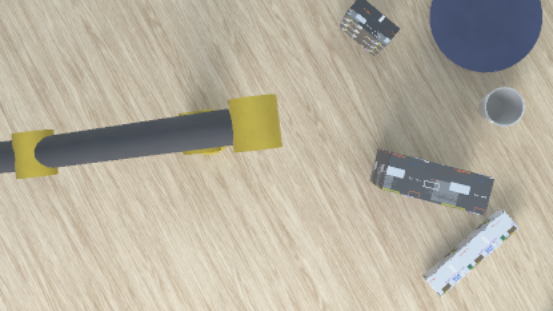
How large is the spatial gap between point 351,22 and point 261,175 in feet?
1.114

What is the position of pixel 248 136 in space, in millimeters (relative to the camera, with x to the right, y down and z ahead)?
(-36, -24, 997)

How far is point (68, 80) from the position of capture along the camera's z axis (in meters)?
1.466

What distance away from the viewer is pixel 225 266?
1.471m

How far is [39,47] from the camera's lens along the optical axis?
1465 millimetres

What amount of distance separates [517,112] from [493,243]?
237mm

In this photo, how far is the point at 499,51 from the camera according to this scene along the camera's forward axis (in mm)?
1440

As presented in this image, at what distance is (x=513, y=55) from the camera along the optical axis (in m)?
1.433

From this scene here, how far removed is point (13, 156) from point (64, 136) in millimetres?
94

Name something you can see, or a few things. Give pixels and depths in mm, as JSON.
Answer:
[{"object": "plate", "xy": [485, 16], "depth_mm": 1442}, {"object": "box", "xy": [368, 26], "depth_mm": 1276}, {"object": "cup", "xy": [503, 107], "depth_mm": 1447}]

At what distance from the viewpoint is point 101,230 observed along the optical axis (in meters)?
1.474

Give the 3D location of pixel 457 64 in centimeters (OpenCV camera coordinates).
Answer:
(32.8, -16.5, 143.1)

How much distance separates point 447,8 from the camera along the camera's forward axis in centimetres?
143.9

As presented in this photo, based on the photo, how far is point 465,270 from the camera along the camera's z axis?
1425mm
